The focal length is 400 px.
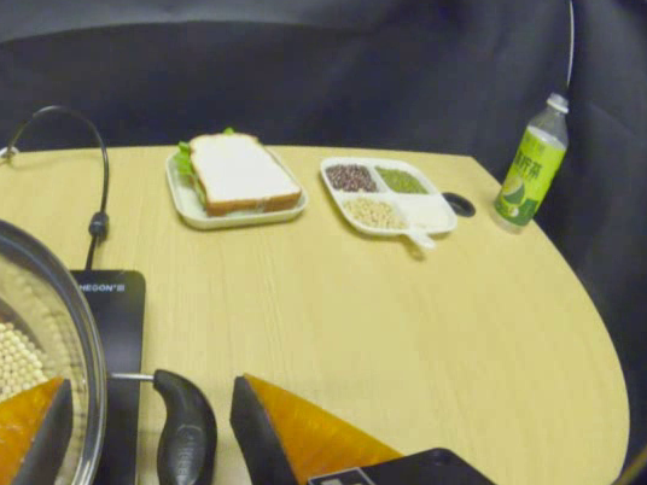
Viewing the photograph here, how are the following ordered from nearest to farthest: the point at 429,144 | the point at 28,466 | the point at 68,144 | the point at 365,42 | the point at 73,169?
the point at 28,466 < the point at 73,169 < the point at 68,144 < the point at 365,42 < the point at 429,144

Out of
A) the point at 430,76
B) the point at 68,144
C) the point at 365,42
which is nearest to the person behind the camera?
the point at 68,144

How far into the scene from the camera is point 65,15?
379 mm

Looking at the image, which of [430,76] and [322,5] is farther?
[430,76]

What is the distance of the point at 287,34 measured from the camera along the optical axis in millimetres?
542

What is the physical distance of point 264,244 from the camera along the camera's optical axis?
15.13 inches

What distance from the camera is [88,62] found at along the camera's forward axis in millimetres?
444

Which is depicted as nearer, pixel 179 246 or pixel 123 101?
pixel 179 246

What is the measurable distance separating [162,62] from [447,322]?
1.790ft

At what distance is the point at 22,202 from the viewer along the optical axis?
0.333 meters

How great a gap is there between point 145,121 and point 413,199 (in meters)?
0.431

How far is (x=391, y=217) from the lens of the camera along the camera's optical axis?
0.449 m

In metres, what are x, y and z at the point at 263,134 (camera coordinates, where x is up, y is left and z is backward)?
(0.211, 0.094, -0.649)

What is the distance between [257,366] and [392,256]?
0.203 meters

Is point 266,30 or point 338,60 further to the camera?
point 338,60

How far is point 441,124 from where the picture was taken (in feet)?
2.524

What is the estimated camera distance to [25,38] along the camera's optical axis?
1.201 ft

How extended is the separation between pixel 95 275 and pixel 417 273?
30.9cm

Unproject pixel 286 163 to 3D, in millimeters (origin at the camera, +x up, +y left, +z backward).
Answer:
(119, 45, -512)

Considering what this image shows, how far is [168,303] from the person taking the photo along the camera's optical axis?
29.9cm

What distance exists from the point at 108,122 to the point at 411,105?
56.1cm

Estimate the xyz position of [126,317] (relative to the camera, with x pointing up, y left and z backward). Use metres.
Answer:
(-0.057, 0.122, -0.220)

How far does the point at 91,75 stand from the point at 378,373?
582 millimetres
